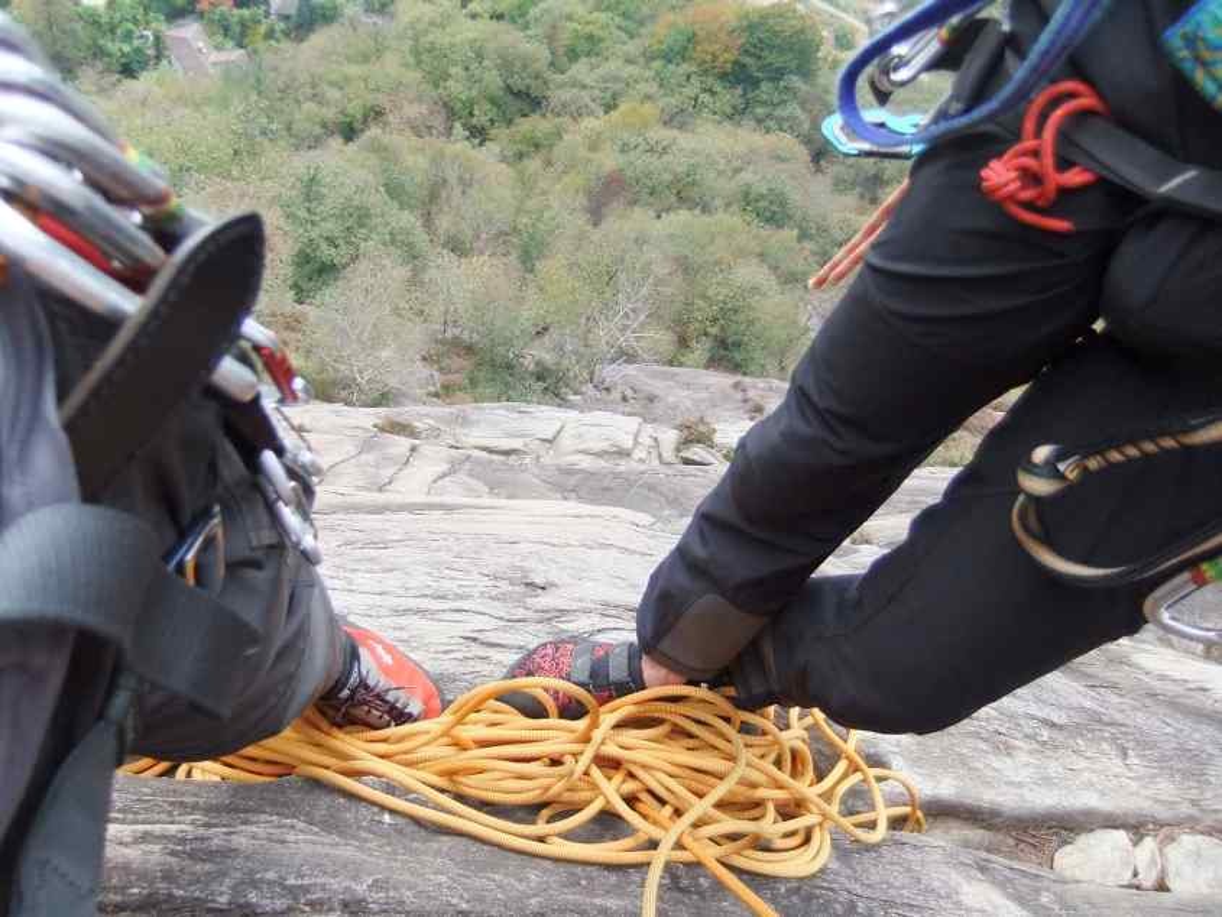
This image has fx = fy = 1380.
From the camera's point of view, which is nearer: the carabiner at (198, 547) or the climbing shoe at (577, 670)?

carabiner

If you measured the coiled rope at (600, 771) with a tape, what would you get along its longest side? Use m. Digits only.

0.791

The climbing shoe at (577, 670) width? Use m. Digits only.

0.083

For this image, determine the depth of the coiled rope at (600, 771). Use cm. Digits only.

137.9

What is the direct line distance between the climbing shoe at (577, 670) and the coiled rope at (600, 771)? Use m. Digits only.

0.153

